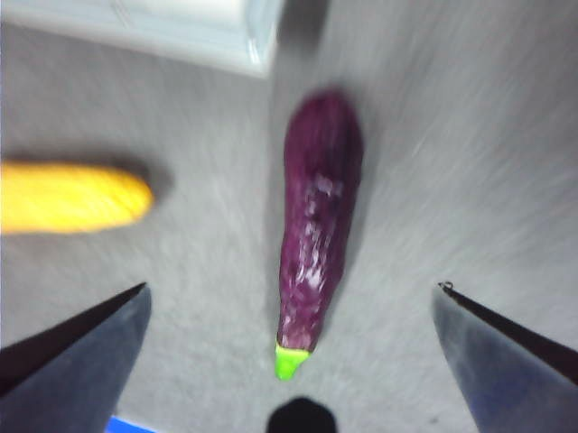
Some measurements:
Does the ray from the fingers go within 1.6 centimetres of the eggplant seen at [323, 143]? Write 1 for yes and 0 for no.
0
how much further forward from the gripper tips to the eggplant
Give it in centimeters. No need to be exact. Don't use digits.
Ten centimetres.
